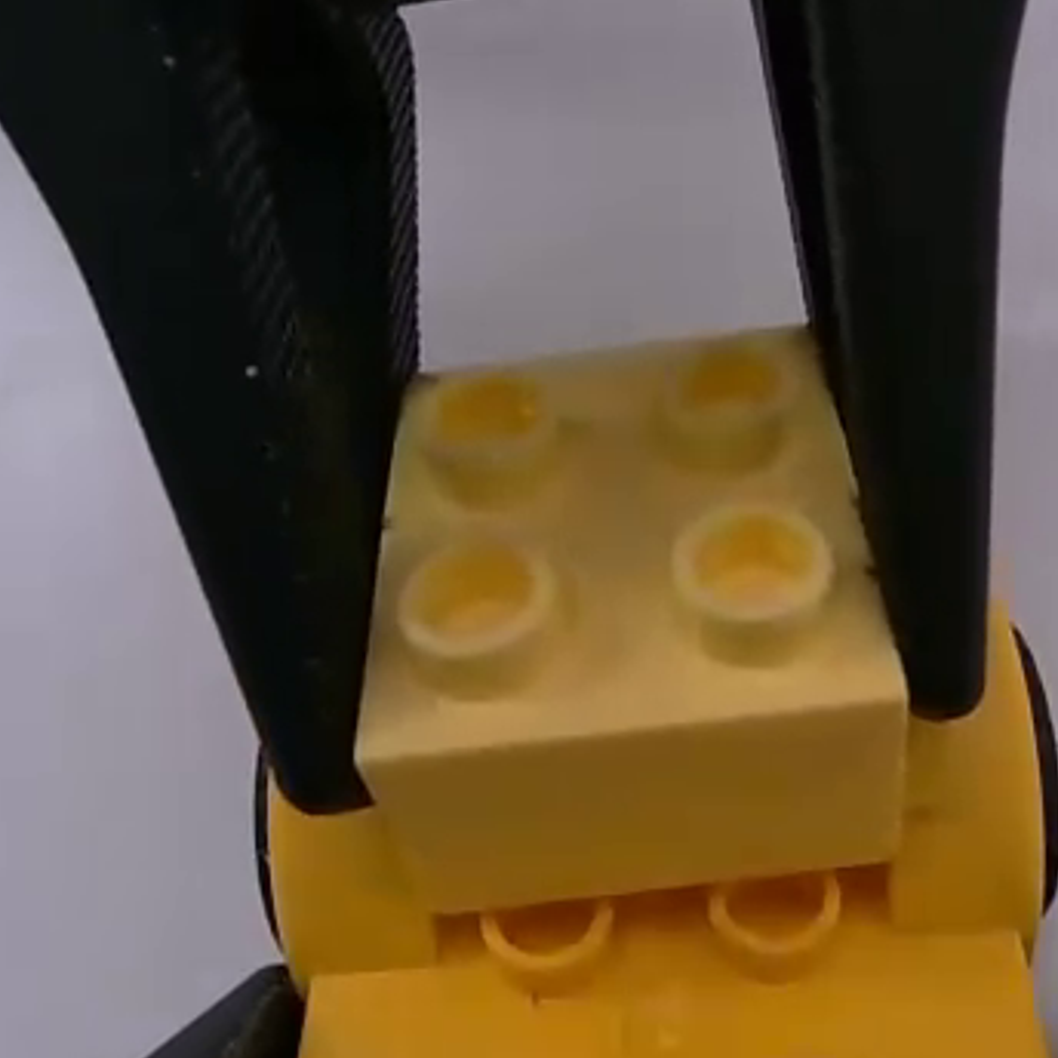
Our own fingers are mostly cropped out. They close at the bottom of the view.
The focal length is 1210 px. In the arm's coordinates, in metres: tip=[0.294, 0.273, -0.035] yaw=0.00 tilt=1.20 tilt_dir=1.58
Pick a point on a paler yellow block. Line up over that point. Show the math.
Paler yellow block: at (632, 690)
Spot straight below the gripper: (701, 1031)
Error right in the picture ≈ -0.003 m
Error up in the picture ≈ 0.005 m
Picture right, in the arm's axes = (cos(yaw), sin(yaw)) = (cos(0.00), sin(0.00)) = (1.000, 0.000)
Picture up, in the arm's axes = (-sin(yaw), cos(yaw)) = (0.000, 1.000)
Move = error right · picture right + error up · picture up = -0.003 · (1.000, 0.000) + 0.005 · (0.000, 1.000) = (-0.003, 0.005) m
Goal = tip + move = (0.294, 0.273) + (-0.003, 0.005) = (0.291, 0.278) m
Length of the move = √((-0.003)² + 0.005²) = 0.006 m
Lined up already (within 0.02 m)? 0.006 < 0.02, so yes
